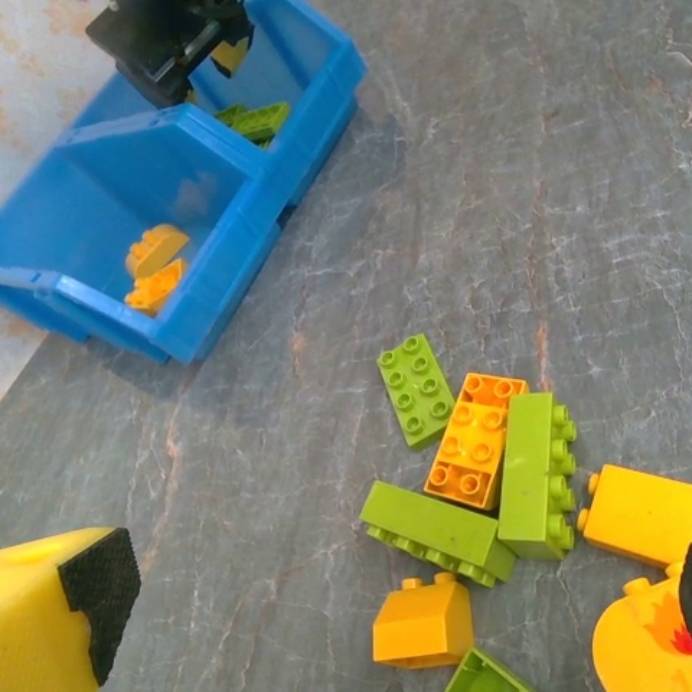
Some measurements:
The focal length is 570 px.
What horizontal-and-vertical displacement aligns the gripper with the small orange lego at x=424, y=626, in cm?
right 0.6, down 11.9
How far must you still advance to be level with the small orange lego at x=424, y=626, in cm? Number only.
7.9
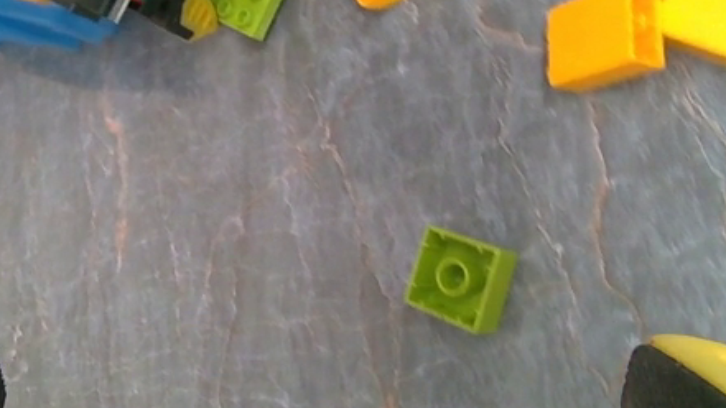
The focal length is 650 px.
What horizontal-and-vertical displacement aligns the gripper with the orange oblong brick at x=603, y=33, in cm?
right 10.3, up 0.1
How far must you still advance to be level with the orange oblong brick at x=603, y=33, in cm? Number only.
15.4
